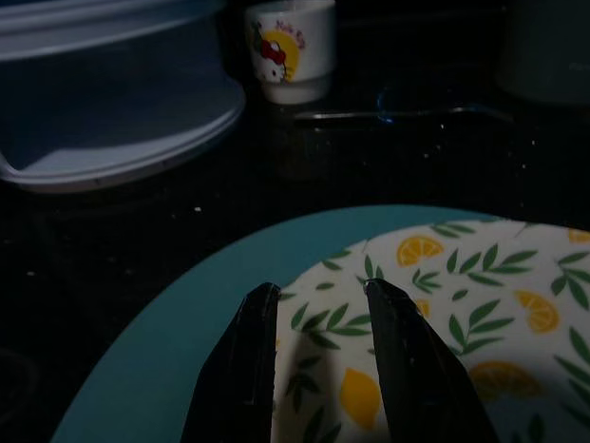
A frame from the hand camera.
Operator: What depth would a depth sensor at the camera report for pixel (504, 337)?
A) 8.0 cm
B) 13.6 cm
Robot: B)
Operator: depth from camera for pixel (576, 384)
A) 12.0 cm
B) 32.7 cm
C) 19.8 cm
D) 7.3 cm
Robot: A)
Operator: how far is pixel (576, 384) from pixel (159, 221) in real life
A) 15.0 cm
B) 22.1 cm
C) 10.2 cm
D) 32.4 cm
Robot: B)
Operator: Please estimate how far pixel (504, 337) lies from pixel (453, 297).
A) 1.3 cm
B) 2.4 cm
C) 0.7 cm
Robot: B)
Operator: How far are pixel (566, 221) and pixel (448, 338) from each other?
A) 22.5 cm
B) 12.4 cm
Robot: B)
